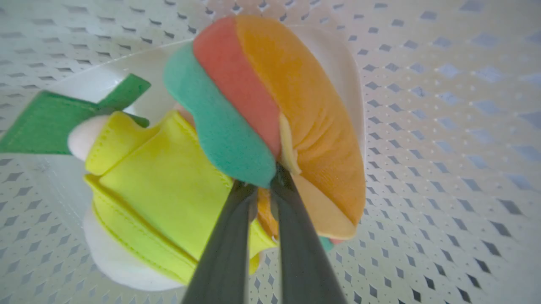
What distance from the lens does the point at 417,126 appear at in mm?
114

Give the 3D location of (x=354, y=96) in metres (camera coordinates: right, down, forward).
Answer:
(0.064, -0.037, 0.150)

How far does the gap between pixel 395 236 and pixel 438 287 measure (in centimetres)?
3.9

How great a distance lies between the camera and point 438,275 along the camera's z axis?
0.120 meters

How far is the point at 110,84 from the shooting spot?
141 mm

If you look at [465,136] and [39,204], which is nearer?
[465,136]

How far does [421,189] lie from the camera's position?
125 millimetres

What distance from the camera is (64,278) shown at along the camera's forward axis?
0.484ft

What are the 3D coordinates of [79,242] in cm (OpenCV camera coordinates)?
(-15.4, 7.8, 16.5)

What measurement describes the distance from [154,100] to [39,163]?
0.096m

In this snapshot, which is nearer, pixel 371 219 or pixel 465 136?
pixel 465 136

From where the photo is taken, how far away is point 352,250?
0.585 ft

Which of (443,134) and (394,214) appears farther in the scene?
(394,214)

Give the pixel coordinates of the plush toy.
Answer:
[271,109]

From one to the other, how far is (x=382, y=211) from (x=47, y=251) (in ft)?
0.836

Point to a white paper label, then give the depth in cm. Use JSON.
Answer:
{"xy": [342, 71], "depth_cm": 14.4}

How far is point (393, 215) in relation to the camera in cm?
15.4

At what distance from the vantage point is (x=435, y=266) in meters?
0.123

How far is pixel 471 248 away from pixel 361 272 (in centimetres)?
8.7
